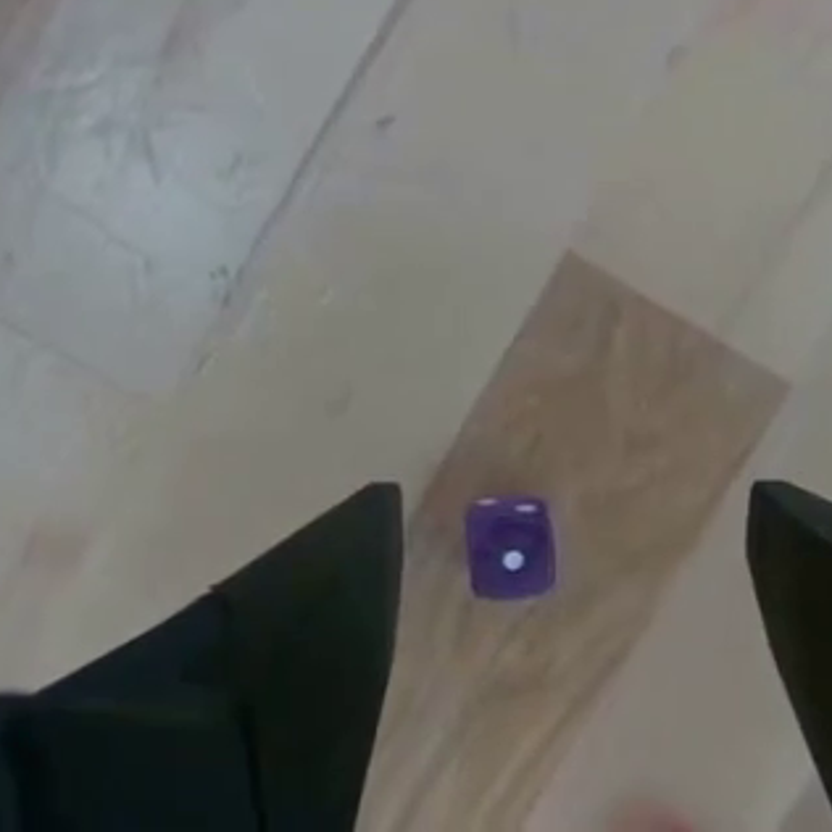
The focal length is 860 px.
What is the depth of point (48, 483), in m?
0.137
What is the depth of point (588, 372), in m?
0.144
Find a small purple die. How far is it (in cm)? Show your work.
Location: (512, 541)
Opposite edges: (510, 496), (510, 598)
Span in the image = 598 - 496 = 102 px
Actual span ≈ 1.7 cm
Depth = focal length × actual span / span in the image = 860 × 1.7 / 102 = 14.3 cm
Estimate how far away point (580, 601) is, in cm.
14.8
